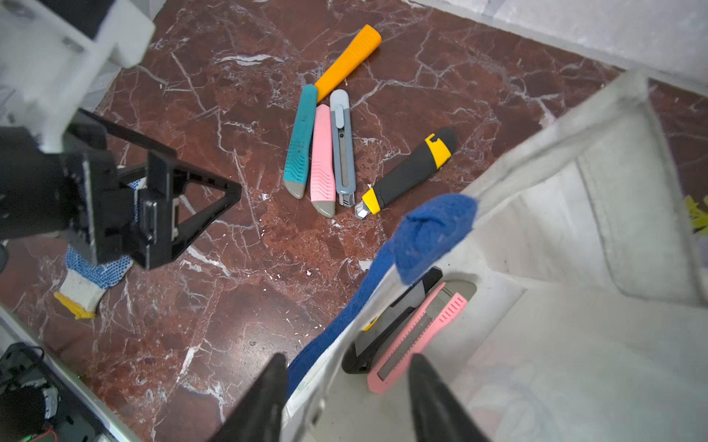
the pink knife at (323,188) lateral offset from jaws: left 33 millimetres
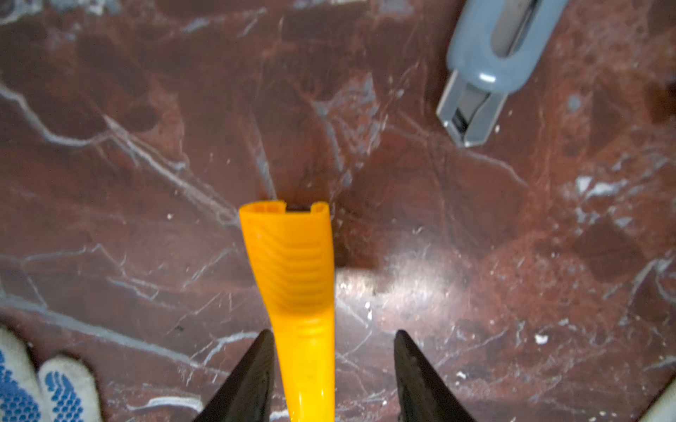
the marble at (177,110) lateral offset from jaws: left 62 millimetres
